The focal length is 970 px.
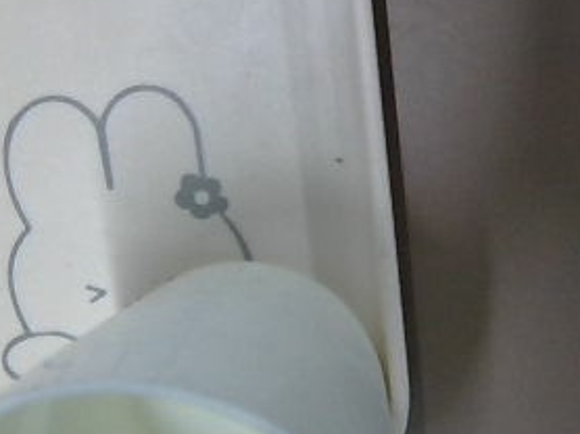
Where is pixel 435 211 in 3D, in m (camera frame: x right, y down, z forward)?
(0.030, -0.001, 0.201)

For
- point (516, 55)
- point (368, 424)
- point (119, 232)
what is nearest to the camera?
point (368, 424)

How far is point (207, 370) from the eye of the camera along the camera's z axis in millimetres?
137

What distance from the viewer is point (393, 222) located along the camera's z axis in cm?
19.8

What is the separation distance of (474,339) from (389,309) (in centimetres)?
2.3

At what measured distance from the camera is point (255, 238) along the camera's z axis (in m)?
0.207

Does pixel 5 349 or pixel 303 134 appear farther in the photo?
pixel 5 349

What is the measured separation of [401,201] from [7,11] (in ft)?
0.289

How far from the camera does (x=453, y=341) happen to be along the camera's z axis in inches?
8.21

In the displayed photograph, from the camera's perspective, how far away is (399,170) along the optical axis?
200 millimetres

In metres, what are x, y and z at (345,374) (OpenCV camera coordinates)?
(0.009, 0.026, 0.163)

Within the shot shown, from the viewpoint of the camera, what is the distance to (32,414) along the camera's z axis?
18.2 centimetres

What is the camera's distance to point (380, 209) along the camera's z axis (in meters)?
0.196

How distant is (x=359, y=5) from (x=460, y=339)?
75 millimetres

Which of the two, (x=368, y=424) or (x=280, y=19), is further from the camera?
(x=280, y=19)

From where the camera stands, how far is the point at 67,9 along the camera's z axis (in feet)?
0.656

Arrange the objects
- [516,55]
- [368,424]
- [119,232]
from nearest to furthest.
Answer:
[368,424]
[516,55]
[119,232]

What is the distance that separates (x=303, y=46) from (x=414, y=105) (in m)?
0.025

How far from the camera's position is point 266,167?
0.202m

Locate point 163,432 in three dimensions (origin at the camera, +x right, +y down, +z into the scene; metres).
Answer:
(-0.028, 0.048, 0.222)

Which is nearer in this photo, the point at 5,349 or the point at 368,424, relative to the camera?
the point at 368,424
